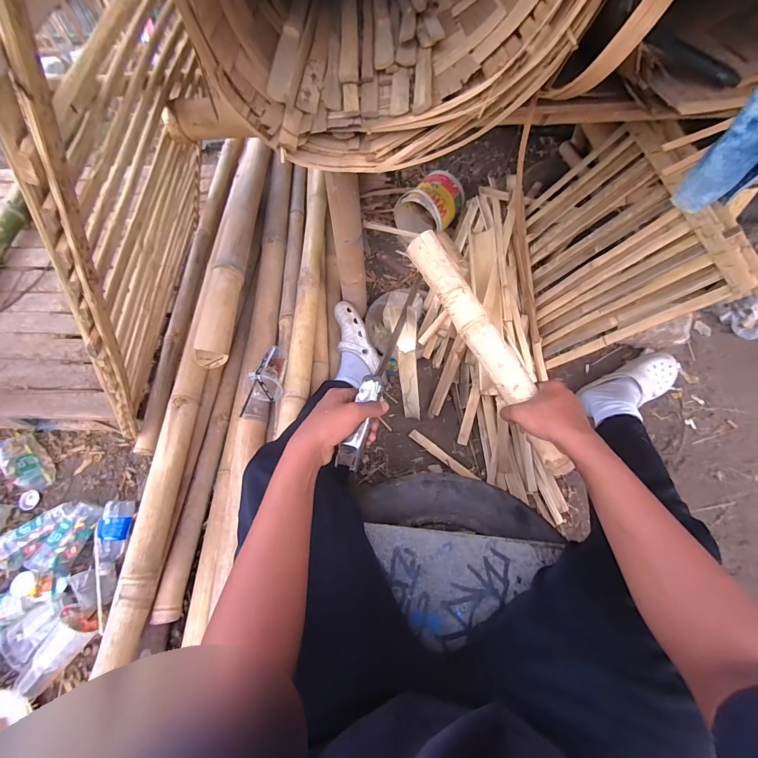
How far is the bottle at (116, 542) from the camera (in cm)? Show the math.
Edges: (127, 500), (102, 575)
Actual size ~ 19.0 cm
Apparent size = sqrt((127 - 102)**2 + (575 - 500)**2) = 79 px
Focal length ~ 350 px
Distance from the camera = focal length * actual size / apparent size = 350 * 19.0 / 79 = 84.2 cm
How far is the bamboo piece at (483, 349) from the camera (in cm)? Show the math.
Edges: (418, 237), (571, 471)
Actual size ~ 41.6 cm
Apparent size = sqrt((571 - 418)**2 + (471 - 237)**2) = 280 px
Distance from the camera = focal length * actual size / apparent size = 350 * 41.6 / 280 = 52.0 cm
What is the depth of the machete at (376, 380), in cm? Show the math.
Edges: (419, 275), (350, 471)
Actual size ~ 30.7 cm
Apparent size = sqrt((419 - 350)**2 + (471 - 275)**2) = 208 px
Distance from the camera = focal length * actual size / apparent size = 350 * 30.7 / 208 = 51.7 cm
